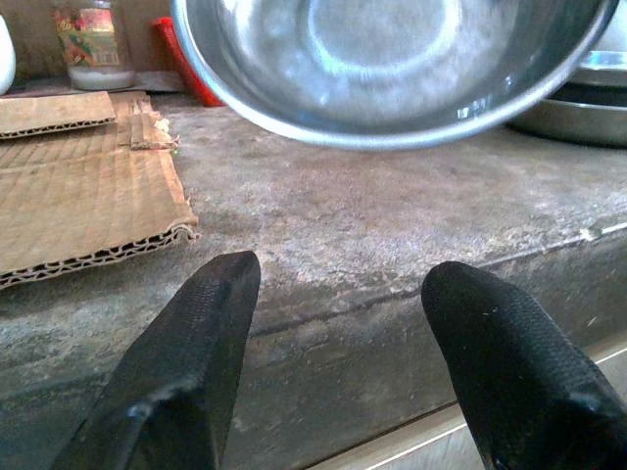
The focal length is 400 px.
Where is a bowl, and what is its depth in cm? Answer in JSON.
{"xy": [393, 69], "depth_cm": 17.1}
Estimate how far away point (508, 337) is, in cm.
6.6
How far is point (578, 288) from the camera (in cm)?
17.9
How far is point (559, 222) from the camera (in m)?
0.17
